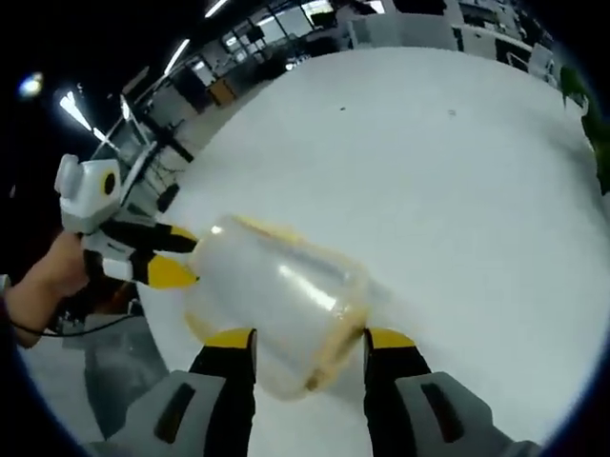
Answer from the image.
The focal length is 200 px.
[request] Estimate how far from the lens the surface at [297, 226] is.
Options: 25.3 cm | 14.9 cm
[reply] 25.3 cm
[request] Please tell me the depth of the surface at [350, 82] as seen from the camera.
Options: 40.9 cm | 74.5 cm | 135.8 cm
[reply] 40.9 cm
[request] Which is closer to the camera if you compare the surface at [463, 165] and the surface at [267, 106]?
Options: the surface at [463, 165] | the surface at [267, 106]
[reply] the surface at [463, 165]
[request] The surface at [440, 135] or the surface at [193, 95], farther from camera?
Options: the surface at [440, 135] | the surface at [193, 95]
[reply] the surface at [193, 95]
